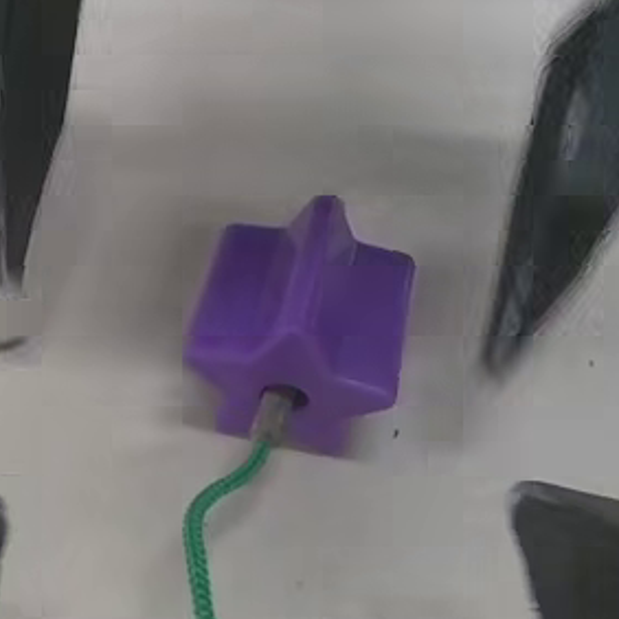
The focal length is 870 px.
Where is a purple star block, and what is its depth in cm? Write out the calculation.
Position in the image: (301, 308)
Opposite edges: (201, 299), (403, 339)
Apparent size = √((403 - 201)² + (339 - 299)²) = 206 px
Physical size ≈ 3.3 cm
Distance from the camera = focal length × physical size / apparent size = 870 × 3.3 / 206 = 13.9 cm
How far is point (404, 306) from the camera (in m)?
0.141
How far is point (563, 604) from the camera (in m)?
0.090
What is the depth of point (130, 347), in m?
0.158
